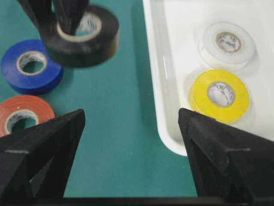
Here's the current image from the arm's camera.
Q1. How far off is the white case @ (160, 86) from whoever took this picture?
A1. 32.8 centimetres

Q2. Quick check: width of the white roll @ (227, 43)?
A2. 7.5 centimetres

